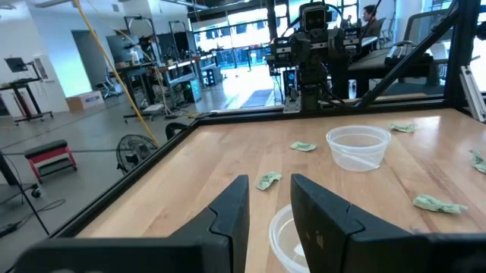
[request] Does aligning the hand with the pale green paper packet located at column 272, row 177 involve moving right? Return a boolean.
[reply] true
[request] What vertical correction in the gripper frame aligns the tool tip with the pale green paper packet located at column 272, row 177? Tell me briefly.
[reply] Shift 16.4 cm down.
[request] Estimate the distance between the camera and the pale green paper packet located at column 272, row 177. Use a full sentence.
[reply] Relative to the camera, the pale green paper packet located at column 272, row 177 sits at a depth of 45.2 cm.
